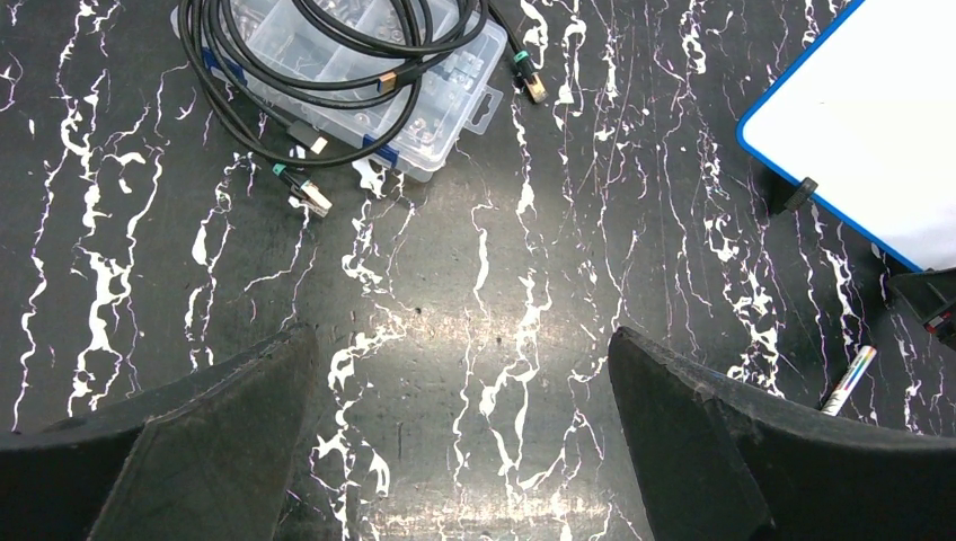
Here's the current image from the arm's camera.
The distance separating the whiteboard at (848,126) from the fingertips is 43.4 cm.
